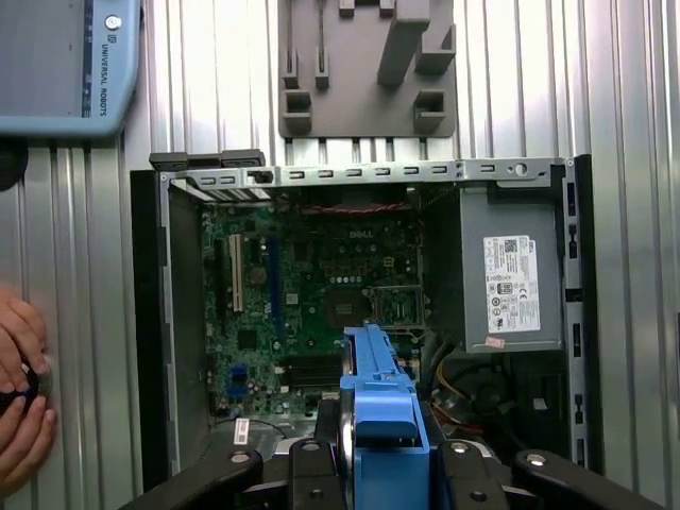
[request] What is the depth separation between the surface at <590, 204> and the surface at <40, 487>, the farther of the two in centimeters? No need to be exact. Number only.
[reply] 16
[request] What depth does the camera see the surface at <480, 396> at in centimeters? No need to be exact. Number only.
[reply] 48
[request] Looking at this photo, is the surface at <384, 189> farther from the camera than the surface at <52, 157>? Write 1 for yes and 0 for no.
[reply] 0
